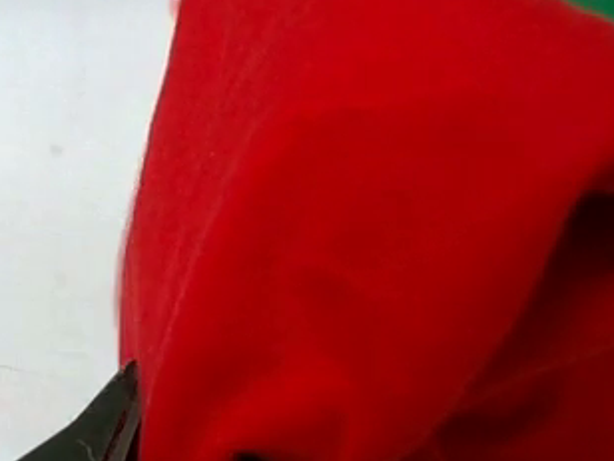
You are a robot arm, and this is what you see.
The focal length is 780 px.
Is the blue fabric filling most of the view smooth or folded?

The fabric is red, not blue, and it is folded.

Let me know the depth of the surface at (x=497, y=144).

approximately 9.6 centimetres

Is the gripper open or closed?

Can't tell from this view

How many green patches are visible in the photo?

One

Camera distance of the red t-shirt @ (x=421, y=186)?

approximately 9.6 centimetres

